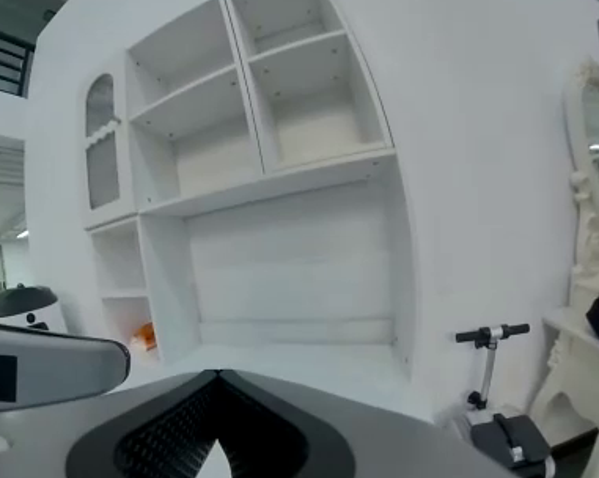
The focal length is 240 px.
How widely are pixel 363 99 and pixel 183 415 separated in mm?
687

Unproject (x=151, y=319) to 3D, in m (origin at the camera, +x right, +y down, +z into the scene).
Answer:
(-0.600, 0.341, 0.825)

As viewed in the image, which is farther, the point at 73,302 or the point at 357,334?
the point at 73,302

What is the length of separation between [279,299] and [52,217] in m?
1.521

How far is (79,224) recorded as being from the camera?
0.929 metres

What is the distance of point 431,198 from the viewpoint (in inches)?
21.33

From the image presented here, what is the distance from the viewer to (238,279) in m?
0.806

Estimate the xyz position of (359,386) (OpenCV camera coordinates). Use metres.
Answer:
(0.154, 0.331, 0.511)

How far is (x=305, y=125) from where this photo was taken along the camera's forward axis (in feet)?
2.469

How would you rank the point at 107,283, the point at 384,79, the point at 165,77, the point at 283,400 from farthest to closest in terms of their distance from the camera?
the point at 165,77 > the point at 107,283 > the point at 384,79 > the point at 283,400

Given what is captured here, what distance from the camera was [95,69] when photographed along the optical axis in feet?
1.956

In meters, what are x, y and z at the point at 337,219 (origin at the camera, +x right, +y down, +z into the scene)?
(0.116, -0.060, 0.757)

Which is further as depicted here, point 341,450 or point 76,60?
point 76,60

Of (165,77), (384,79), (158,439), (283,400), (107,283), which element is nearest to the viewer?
(158,439)

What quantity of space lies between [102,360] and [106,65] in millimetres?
1059

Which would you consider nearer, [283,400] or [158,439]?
[158,439]

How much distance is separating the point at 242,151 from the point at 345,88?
0.388m

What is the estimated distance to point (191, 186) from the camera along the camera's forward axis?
32.00 inches

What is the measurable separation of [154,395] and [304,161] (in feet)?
1.682

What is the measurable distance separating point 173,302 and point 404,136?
79.1 centimetres

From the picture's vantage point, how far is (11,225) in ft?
7.646

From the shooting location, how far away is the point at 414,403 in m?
0.429

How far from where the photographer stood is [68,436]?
0.033 m
